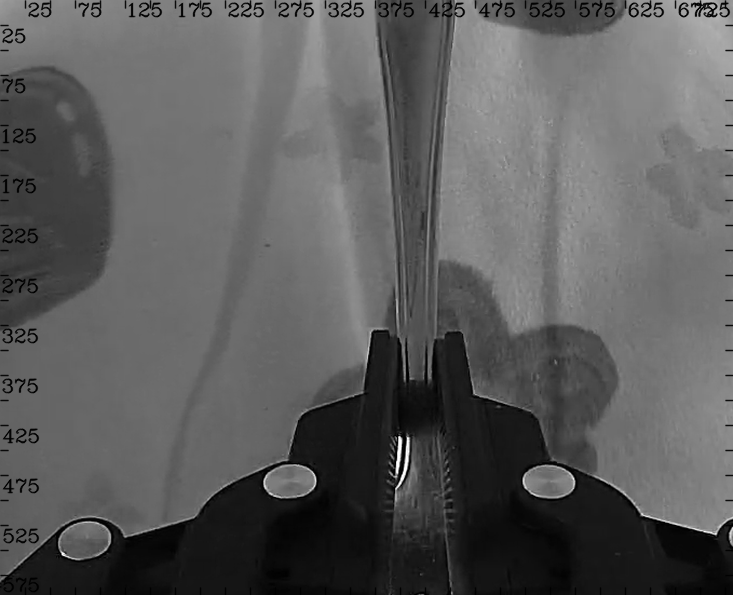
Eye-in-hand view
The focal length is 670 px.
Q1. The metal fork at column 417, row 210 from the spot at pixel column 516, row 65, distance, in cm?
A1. roughly 5.5 centimetres

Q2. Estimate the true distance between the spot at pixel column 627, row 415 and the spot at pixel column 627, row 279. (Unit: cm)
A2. roughly 3.3 centimetres

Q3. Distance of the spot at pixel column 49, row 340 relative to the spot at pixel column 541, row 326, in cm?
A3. roughly 12.1 centimetres

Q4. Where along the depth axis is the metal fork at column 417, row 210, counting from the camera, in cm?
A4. roughly 14.4 centimetres

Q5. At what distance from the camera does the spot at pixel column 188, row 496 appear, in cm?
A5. roughly 14.8 centimetres

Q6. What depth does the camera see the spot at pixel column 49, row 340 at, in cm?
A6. roughly 15.6 centimetres

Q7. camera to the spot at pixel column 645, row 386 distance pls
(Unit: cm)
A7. roughly 14.7 centimetres

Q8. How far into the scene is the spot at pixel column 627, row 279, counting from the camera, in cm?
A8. roughly 15.2 centimetres

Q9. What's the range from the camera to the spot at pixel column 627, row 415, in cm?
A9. roughly 14.6 centimetres

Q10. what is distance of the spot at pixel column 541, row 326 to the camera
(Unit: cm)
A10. roughly 15.1 centimetres

